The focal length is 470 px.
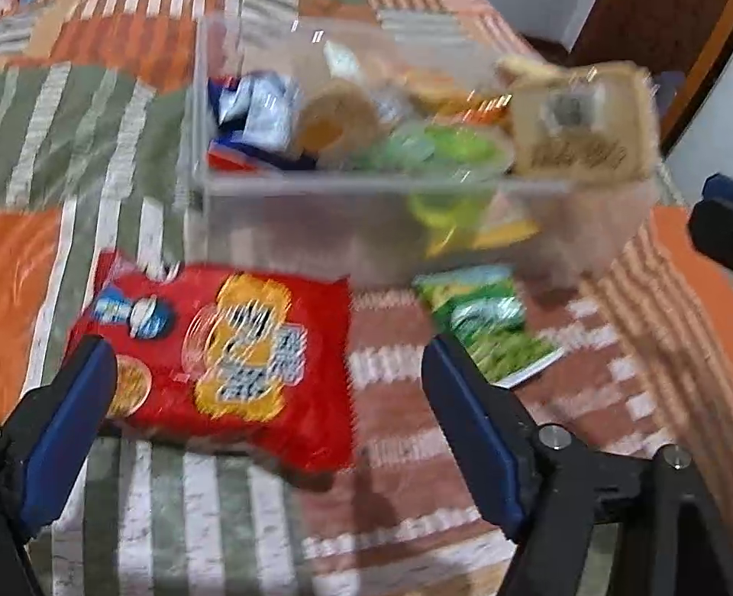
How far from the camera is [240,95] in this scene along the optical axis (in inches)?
8.33

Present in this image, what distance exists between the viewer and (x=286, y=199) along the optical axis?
164 mm

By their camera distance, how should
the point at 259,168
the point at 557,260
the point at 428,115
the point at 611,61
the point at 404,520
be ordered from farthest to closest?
the point at 611,61
the point at 557,260
the point at 428,115
the point at 259,168
the point at 404,520

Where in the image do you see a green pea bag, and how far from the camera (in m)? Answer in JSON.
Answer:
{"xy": [488, 322], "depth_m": 0.215}

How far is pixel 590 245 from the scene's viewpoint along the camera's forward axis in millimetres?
262

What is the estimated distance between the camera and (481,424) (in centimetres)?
8.8

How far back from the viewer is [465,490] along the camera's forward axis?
0.180m

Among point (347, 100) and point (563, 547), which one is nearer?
point (563, 547)

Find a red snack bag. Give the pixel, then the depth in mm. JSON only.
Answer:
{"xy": [225, 357], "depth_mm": 162}

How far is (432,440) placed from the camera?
192 mm

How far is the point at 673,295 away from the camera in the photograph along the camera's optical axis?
29.9cm

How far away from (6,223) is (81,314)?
8.4 cm

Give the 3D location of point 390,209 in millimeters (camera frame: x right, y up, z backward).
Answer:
(10, 34, -184)

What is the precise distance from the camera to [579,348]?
0.796 feet

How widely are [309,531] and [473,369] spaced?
9.6 centimetres

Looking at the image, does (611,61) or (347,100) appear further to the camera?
(611,61)

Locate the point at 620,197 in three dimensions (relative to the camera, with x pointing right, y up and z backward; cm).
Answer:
(14.1, 4.7, -22.6)

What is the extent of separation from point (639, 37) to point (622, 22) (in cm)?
12.0

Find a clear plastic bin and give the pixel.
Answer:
[347, 220]

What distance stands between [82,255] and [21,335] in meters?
0.051
